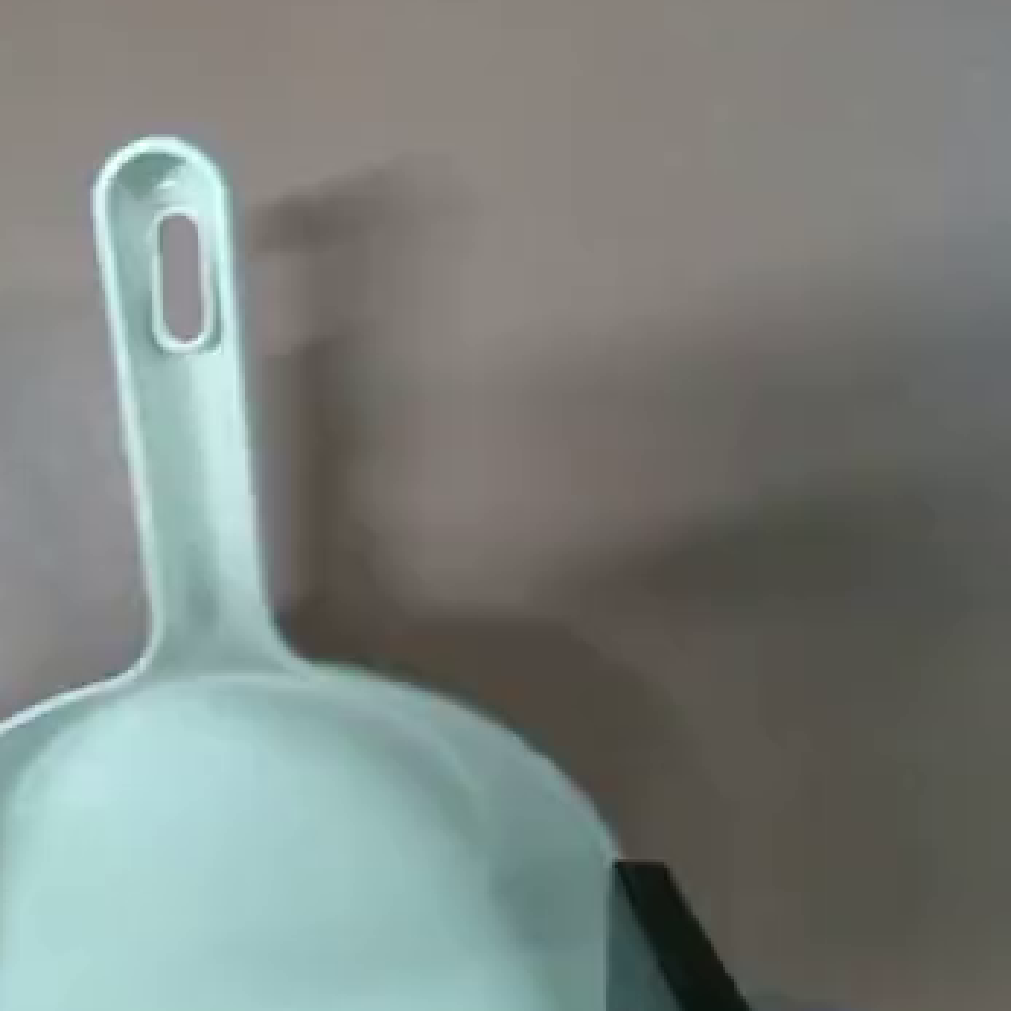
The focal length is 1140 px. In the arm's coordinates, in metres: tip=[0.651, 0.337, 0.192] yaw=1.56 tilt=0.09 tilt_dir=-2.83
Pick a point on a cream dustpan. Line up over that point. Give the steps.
Cream dustpan: pixel (275, 901)
Where the gripper would land: (328, 716)
Gap right in the image ≈ -0.013 m
Gap up in the image ≈ -0.043 m
Image right, in the arm's axes = (cos(yaw), sin(yaw)) = (cos(1.56), sin(1.56)) = (0.011, 1.000)
Image up, in the arm's axes = (-sin(yaw), cos(yaw)) = (-1.000, 0.011)
Move = gap right × image right + gap up × image up = -0.013 × (0.011, 1.000) + (-0.043) × (-1.000, 0.011) = (0.043, -0.013) m
New position = tip + move = (0.651, 0.337) + (0.043, -0.013) = (0.694, 0.324) m
Length of the move = √(0.043² + (-0.013)²) = 0.045 m
Already lined up (within 0.02 m)? 0.045 ≥ 0.02, so no
